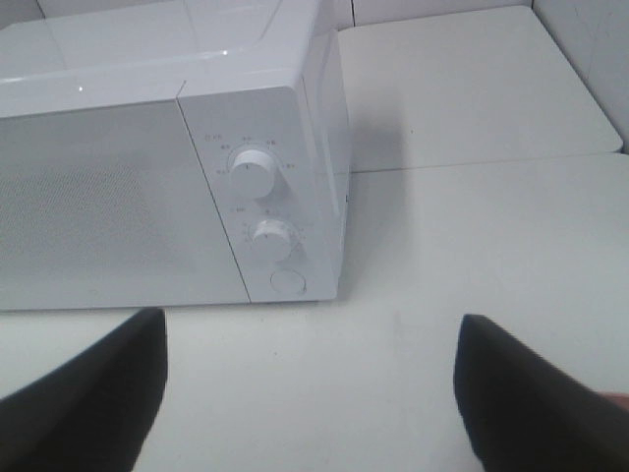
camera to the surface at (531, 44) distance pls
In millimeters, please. 840 millimeters.
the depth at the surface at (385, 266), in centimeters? 53.3 centimeters.
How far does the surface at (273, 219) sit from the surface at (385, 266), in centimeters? 15.7 centimeters.
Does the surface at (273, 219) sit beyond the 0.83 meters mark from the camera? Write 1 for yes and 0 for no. 0
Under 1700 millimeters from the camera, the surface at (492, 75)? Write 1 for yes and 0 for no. 1
